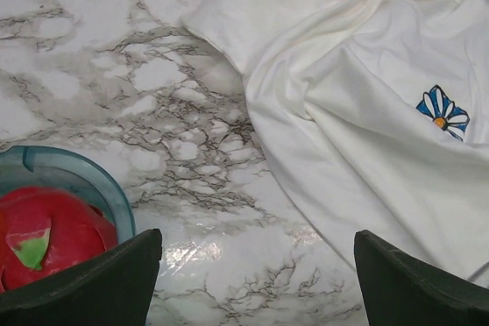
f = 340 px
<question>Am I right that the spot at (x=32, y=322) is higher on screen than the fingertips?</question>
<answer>No.</answer>
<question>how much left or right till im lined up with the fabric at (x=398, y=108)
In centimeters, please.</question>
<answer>13.9 cm to the right or so.</answer>
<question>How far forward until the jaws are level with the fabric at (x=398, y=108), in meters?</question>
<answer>About 0.216 m along the axis.</answer>
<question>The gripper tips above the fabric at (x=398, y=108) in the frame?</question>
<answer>No.</answer>
